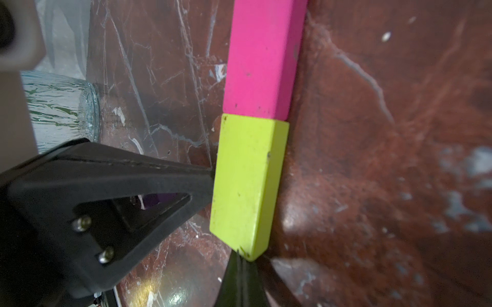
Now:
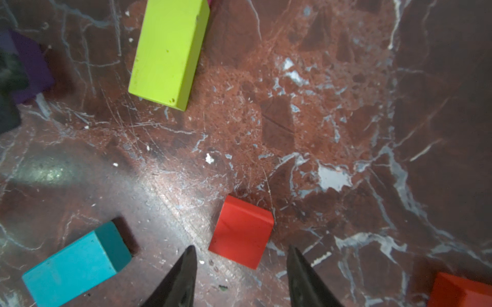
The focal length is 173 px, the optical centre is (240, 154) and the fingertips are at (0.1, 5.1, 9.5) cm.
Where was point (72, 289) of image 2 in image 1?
out of view
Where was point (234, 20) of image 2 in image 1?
[331, 104]
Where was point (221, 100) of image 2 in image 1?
[329, 227]
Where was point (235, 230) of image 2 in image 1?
out of view
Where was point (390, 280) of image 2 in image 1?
out of view
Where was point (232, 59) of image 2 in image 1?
[337, 163]
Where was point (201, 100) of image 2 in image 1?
[297, 223]
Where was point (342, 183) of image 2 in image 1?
out of view
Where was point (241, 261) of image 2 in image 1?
out of view
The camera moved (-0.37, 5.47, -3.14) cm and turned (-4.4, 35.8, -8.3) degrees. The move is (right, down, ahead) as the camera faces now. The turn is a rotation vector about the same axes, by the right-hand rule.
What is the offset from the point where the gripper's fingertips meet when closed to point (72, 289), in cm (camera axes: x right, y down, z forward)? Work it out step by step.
Same point in image 1: out of view, so can't triangulate
Depth ≈ 10.8 cm
Right of the camera ≈ -10.6 cm
Down from the camera ≈ 7.9 cm
From the fingertips = (right, down, depth) − fingertips = (-10.6, 7.9, 10.8) − (0.1, 5.1, 9.5) = (-10.7, 2.8, 1.3) cm
Is that point where the fingertips would close? no
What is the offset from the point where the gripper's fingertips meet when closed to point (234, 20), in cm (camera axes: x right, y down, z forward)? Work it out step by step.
Same point in image 1: (331, 104)
Lens distortion: small, but non-square pixels can throw off triangulation
Depth ≈ 10.6 cm
Right of the camera ≈ -0.4 cm
Down from the camera ≈ -7.6 cm
From the fingertips = (right, down, depth) − fingertips = (-0.4, -7.6, 10.6) − (0.1, 5.1, 9.5) = (-0.5, -12.7, 1.1) cm
Is that point where the fingertips would close? no
